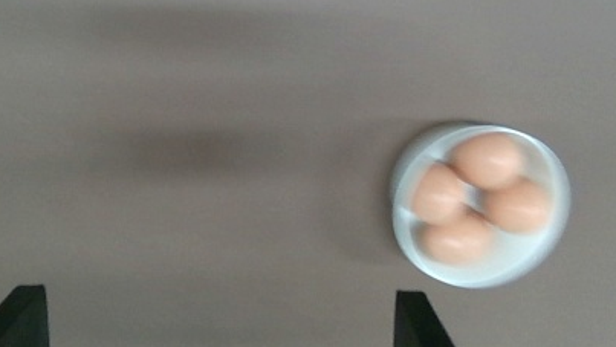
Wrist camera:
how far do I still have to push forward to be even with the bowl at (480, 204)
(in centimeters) 26.0 centimetres
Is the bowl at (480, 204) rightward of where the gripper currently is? Yep
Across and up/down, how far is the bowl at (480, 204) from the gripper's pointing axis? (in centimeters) 17.0 centimetres to the right / 5.7 centimetres down
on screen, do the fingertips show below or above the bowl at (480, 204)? Below
